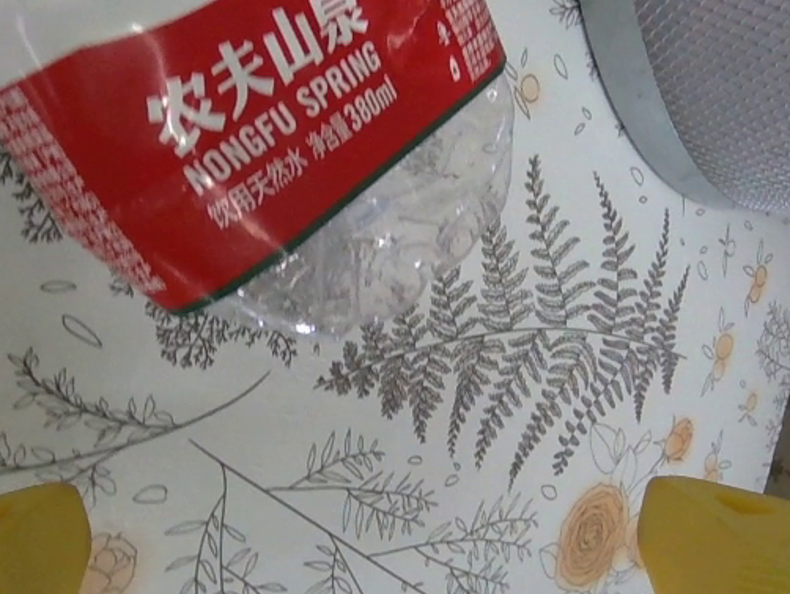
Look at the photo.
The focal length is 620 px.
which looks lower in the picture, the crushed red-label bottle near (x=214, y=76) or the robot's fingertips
The robot's fingertips.
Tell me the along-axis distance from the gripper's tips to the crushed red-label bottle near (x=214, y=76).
~2 centimeters.
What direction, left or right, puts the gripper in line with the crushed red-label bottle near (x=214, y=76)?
Left.
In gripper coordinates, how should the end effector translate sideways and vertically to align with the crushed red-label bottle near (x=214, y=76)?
Left by 2 centimeters, up by 6 centimeters.
